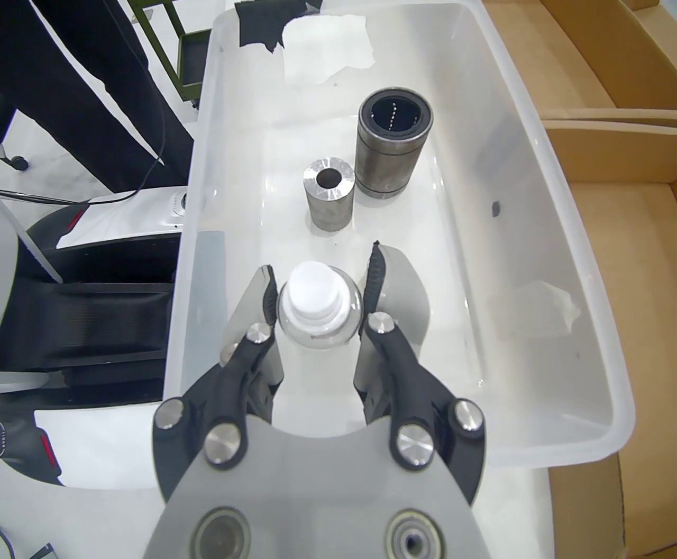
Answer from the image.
Operator: From where the camera stands, is the large dark bearing sleeve at pixel 393,143 or the white stepped cap at pixel 317,303 closer?
[A] the large dark bearing sleeve [B] the white stepped cap
Robot: B
Operator: I need the width of the large dark bearing sleeve at pixel 393,143.
[A] 48mm [B] 10mm [C] 22mm
Robot: A
Operator: What is the longest measurement of the large dark bearing sleeve at pixel 393,143?
[A] 23mm [B] 34mm [C] 80mm [D] 52mm
Robot: C
Operator: If you stretched a string from the large dark bearing sleeve at pixel 393,143 straight to the white stepped cap at pixel 317,303, how long would it be?
[A] 194mm [B] 129mm
Robot: B
